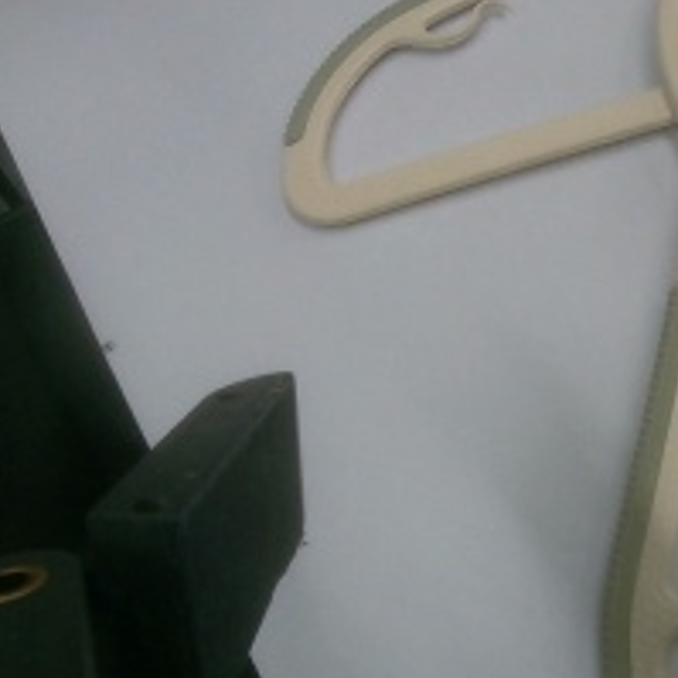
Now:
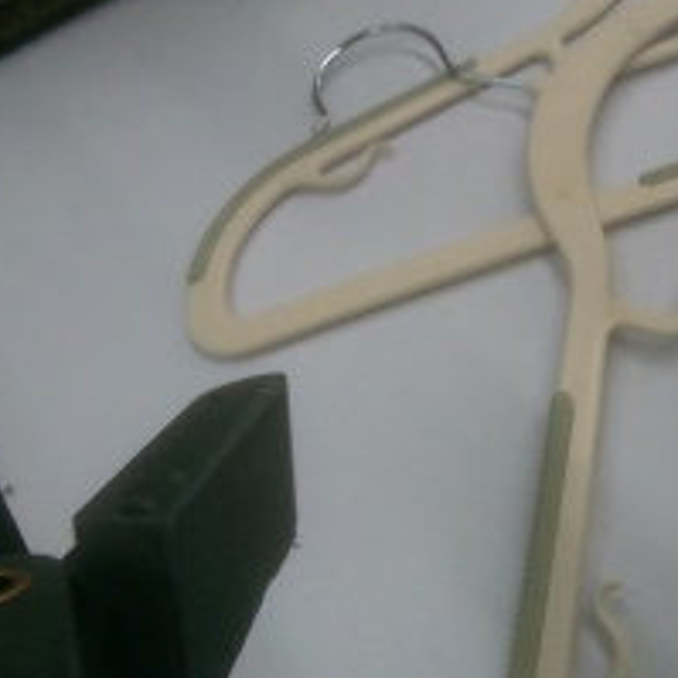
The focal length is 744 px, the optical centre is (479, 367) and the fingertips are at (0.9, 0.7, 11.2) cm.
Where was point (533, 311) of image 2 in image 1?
[655, 193]
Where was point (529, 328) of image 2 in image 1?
[650, 211]
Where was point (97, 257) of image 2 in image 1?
[192, 113]
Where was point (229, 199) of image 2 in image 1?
[329, 55]
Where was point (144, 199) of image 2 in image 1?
[239, 52]
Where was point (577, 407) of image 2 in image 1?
out of view
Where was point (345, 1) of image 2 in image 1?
out of view
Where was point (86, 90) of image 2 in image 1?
out of view
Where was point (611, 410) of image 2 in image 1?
out of view
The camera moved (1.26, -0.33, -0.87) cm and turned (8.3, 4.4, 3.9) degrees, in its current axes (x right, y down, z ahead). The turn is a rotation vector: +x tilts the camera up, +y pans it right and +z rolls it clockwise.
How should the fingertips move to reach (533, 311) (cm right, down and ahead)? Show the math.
Match in image 1: (655, 193)
Lens distortion: small
Without the rotation = (655, 193) rotated by (-8.3, -4.4, -3.9) degrees = (584, 296)
Disparity in x = 584 − 533 = 51 px
Pixels from centre = 584 − 479 = 105 px
Depth = (focal length × move right − pixels from centre × move ahead) / disparity = (744 × 1.26 − 105 × (-0.87)) / 51 = (937.44 − (-91.35)) / 51 = 1028.79 / 51 = 20.2 cm
Right of the camera = (x − centre x) × depth / focal length = (533 − 479) × 20.2 / 744 = 1.5 cm
Down from the camera = (y − centre y) × depth / focal length = (311 − 367) × 20.2 / 744 = -1.5 cm
From the fingertips = (right, down, depth) − fingertips = (1.5, -1.5, 20.2) − (0.9, 0.7, 11.2) = (0.6, -2.2, 9.0) cm
Between the fingers? no
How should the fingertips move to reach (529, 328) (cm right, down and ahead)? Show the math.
Match in image 1: (650, 211)
Lens distortion: small
Without the rotation = (650, 211) rotated by (-8.3, -4.4, -3.9) degrees = (581, 313)
Disparity in x = 581 − 529 = 52 px
Pixels from centre = 581 − 479 = 102 px
Depth = (focal length × move right − pixels from centre × move ahead) / disparity = (744 × 1.26 − 102 × (-0.87)) / 52 = (937.44 − (-88.74)) / 52 = 1026.18 / 52 = 19.7 cm
Right of the camera = (x − centre x) × depth / focal length = (529 − 479) × 19.7 / 744 = 1.3 cm
Down from the camera = (y − centre y) × depth / focal length = (328 − 367) × 19.7 / 744 = -1.0 cm
From the fingertips = (right, down, depth) − fingertips = (1.3, -1.0, 19.7) − (0.9, 0.7, 11.2) = (0.4, -1.7, 8.5) cm
Between the fingers? no
